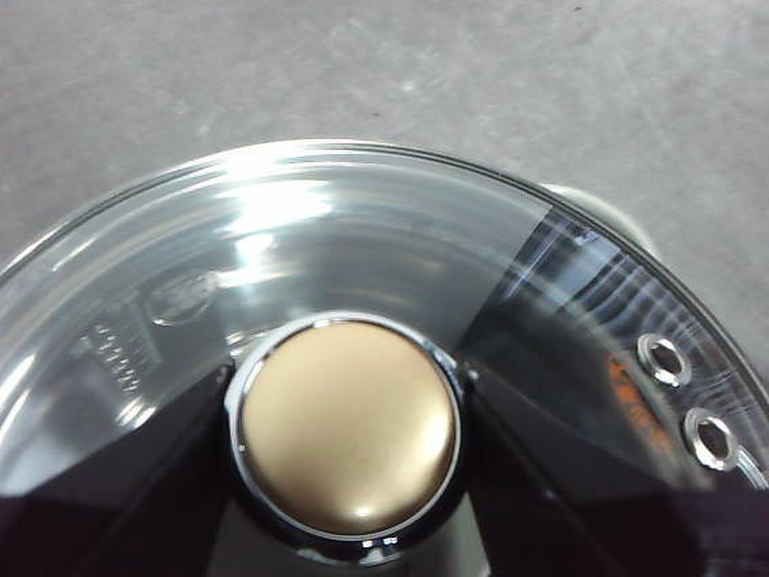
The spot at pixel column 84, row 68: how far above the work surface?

0.0 centimeters.

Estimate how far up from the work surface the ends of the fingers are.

18.0 centimeters.

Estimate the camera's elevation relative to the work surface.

30.4 centimeters.

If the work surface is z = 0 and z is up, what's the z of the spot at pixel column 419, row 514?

19.3 centimeters.

